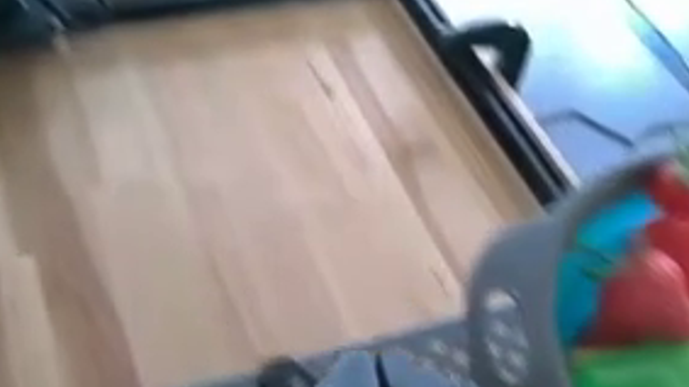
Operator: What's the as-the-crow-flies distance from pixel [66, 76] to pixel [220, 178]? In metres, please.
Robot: 0.16
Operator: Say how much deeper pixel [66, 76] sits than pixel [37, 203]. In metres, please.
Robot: 0.09
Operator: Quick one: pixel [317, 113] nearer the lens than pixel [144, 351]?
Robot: No
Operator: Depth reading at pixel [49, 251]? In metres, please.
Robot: 0.51
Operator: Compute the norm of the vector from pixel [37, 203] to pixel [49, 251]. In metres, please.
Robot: 0.04
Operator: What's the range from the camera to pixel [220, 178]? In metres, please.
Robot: 0.57
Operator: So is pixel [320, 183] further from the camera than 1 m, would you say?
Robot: No
